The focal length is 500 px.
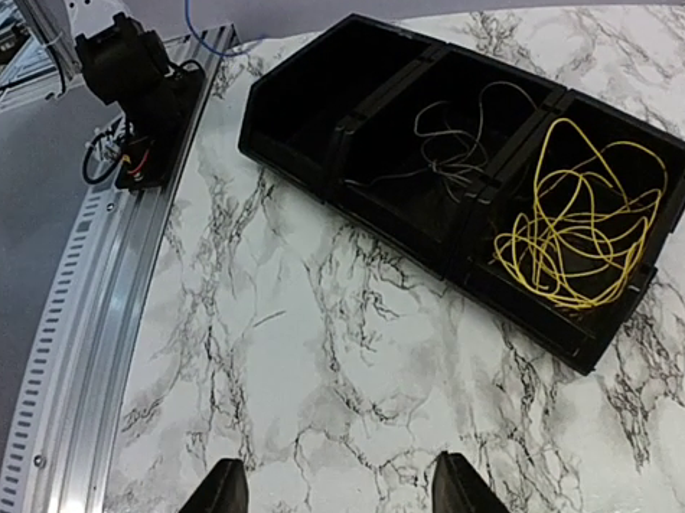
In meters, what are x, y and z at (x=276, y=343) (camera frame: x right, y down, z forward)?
(-0.050, 0.066, 0.373)

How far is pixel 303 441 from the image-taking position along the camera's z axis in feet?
1.070

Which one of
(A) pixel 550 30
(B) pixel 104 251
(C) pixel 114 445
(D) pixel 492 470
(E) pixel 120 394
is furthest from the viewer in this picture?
(A) pixel 550 30

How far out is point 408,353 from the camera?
347 millimetres

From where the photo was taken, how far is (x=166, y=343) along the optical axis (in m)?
0.391

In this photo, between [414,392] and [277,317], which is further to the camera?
[277,317]

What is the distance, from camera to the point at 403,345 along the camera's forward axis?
0.352 metres

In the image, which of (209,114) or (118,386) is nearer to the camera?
(118,386)

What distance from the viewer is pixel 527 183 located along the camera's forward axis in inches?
13.32

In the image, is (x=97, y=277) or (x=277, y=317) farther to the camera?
(x=97, y=277)

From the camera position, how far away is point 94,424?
36.1cm

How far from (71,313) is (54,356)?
4.7 centimetres

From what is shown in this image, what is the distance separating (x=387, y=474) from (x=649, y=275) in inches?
8.07

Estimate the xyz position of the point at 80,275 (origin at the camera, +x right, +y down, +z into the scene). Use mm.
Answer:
(-264, 22, 453)

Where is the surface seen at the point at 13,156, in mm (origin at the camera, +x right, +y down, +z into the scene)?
(-490, -143, 619)

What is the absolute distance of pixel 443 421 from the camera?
315mm

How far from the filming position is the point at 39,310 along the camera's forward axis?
1.450ft

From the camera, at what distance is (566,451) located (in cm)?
28.5

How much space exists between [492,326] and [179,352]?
0.799ft

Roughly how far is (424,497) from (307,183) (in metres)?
0.260

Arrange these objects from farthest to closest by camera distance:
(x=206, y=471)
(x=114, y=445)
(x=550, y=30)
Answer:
(x=550, y=30) > (x=114, y=445) > (x=206, y=471)

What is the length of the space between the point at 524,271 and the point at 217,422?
0.822ft

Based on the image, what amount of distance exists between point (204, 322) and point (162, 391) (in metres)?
0.067
